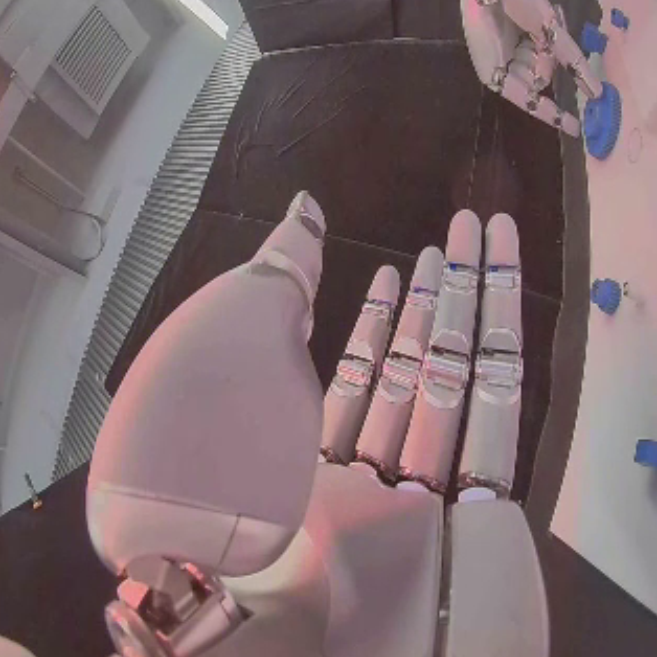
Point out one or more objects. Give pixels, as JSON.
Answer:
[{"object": "gear", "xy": [599, 120]}]

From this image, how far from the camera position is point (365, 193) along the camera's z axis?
2.705 ft

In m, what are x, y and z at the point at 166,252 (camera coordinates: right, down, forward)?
(-0.692, -0.258, 1.061)

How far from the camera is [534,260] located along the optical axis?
64.1 centimetres

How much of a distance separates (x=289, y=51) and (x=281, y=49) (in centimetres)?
5.5

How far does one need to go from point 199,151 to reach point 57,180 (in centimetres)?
109.3

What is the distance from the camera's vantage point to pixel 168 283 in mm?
954

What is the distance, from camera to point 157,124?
1336 millimetres

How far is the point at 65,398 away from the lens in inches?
41.48

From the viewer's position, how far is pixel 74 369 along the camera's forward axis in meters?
1.09

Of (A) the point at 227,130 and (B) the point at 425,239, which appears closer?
(B) the point at 425,239

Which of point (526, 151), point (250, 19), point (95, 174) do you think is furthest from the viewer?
point (95, 174)

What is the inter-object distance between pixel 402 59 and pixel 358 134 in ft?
1.23

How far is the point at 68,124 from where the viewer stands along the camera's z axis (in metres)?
1.11

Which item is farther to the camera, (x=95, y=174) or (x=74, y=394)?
(x=95, y=174)

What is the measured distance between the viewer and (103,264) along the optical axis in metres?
1.20

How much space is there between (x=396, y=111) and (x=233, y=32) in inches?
53.72

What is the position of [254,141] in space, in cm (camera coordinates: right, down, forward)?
(-28.8, -60.1, 100.2)
